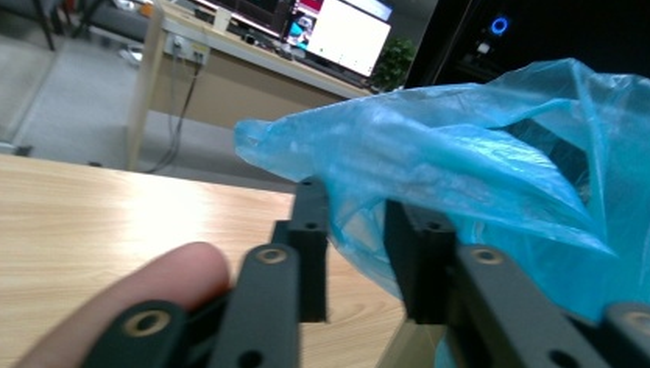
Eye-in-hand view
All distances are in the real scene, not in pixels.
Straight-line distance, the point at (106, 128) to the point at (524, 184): 216.6cm.
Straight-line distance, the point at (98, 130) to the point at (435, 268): 212.6cm.
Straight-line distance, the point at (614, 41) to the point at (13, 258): 163.0cm.
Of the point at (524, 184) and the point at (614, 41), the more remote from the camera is the point at (614, 41).
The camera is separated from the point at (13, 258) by 27.6cm.
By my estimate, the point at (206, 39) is 141.5cm from the camera.
